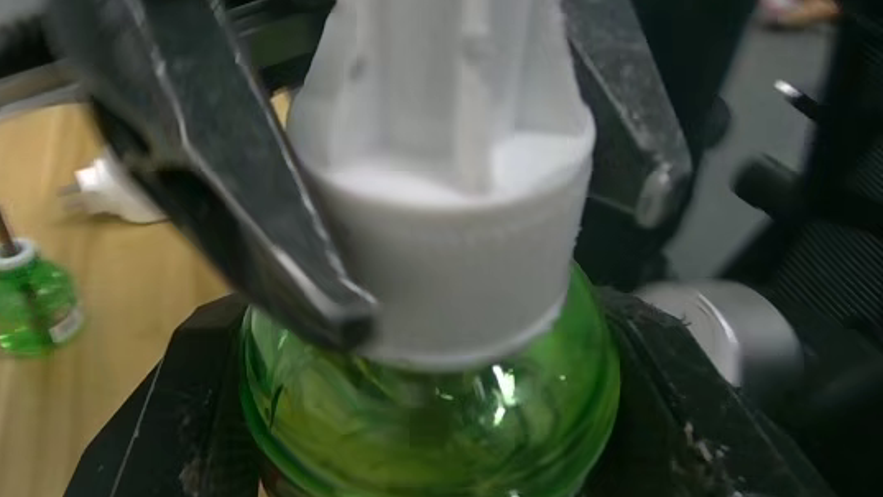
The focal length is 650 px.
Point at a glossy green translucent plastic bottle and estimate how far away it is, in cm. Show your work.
Pixel: (428, 487)
Endpoints: (263, 468), (612, 420)
Size in the image = sqrt((612 - 263)^2 + (468 - 420)^2) = 352 px
Real size ≈ 3.7 cm
Distance = focal length * real size / size in the image = 650 * 3.7 / 352 = 6.8 cm
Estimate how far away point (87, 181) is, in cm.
38.7
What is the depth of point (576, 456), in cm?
6.7
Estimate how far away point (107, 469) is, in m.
0.060
